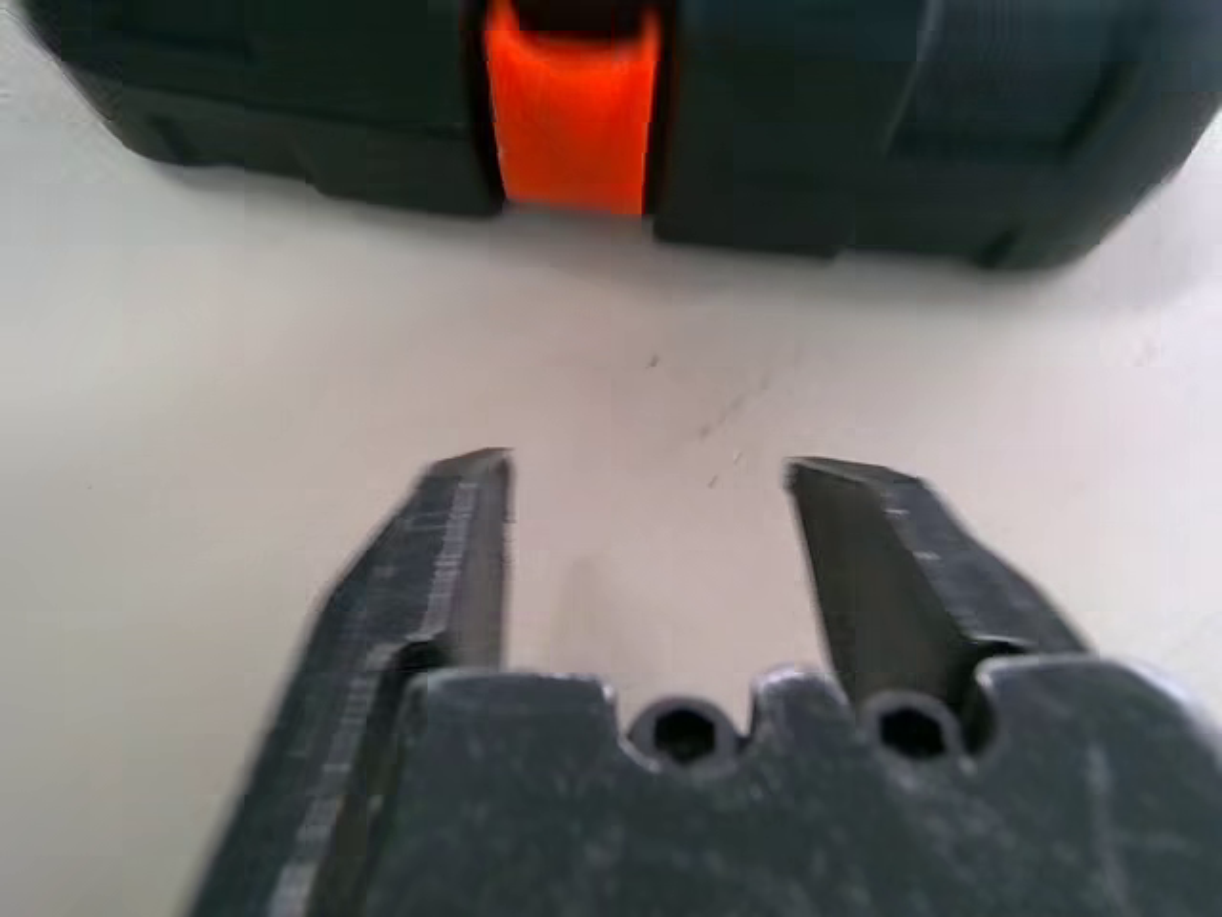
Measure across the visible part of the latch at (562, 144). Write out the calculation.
True span ≈ 2.9 cm
Edge pixels: (558, 207), (571, 43)
Span in the image = √((571 - 558)² + (207 - 43)²) = 165 px
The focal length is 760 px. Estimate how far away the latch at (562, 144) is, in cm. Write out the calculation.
Distance from the camera = focal length · true span / span in the image = 760 · 2.9 / 165 = 13.4 cm
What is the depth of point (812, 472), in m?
0.10
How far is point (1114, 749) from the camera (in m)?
0.05
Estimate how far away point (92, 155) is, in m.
0.18
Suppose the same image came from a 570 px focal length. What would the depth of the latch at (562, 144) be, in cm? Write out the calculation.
Distance from the camera = focal length · true span / span in the image = 570 · 2.9 / 165 = 10.0 cm
